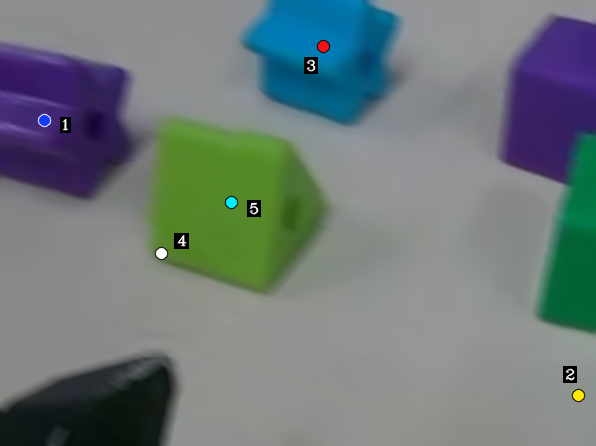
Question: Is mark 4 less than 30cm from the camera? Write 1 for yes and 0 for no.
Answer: 1

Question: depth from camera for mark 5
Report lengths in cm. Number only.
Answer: 17.3

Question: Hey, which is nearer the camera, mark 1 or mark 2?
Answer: mark 2

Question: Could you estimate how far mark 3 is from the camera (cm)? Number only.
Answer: 20.9

